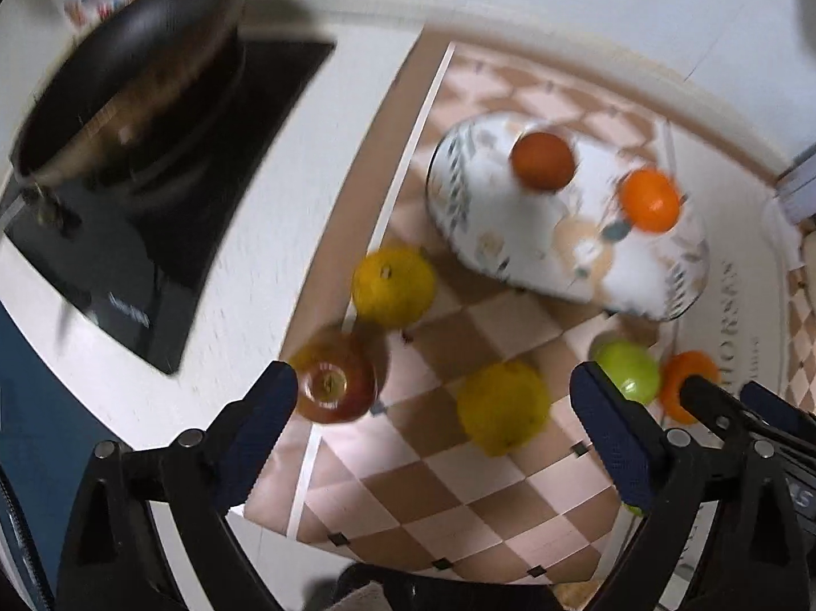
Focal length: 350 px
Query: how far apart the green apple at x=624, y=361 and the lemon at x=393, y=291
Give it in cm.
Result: 17.4 centimetres
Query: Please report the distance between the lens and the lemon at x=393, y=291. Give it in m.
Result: 0.215 metres
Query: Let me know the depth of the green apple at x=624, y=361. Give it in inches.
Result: 8.8 inches
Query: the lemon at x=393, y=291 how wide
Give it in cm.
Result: 5.5 centimetres
